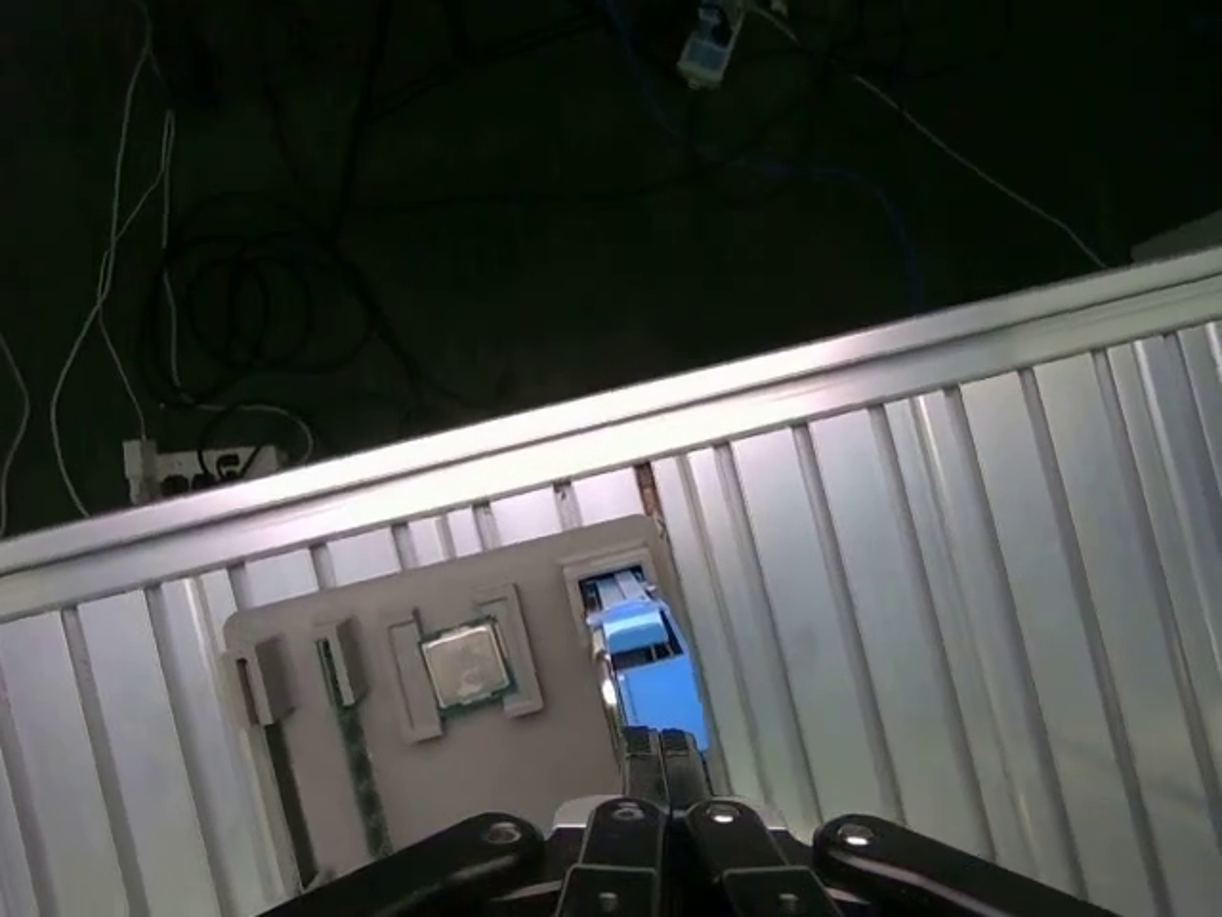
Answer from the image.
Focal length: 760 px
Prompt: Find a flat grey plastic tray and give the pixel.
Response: [518, 767]

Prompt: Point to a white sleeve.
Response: Not found.

